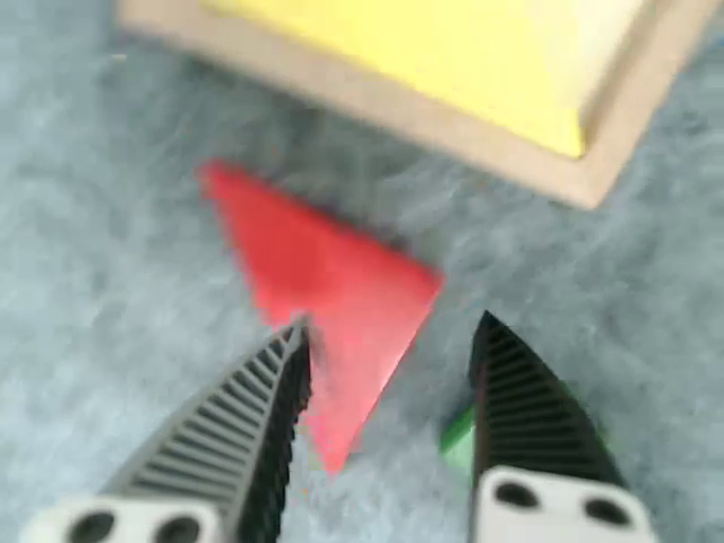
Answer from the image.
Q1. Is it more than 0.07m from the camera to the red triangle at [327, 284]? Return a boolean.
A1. True

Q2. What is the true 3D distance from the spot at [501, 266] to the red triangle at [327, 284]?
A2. 0.047m

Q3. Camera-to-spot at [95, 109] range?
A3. 0.131m

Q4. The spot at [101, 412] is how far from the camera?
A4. 0.162m

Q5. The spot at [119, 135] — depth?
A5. 0.132m

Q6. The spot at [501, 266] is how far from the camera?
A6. 0.137m

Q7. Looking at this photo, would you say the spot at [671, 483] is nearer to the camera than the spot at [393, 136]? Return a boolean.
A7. False

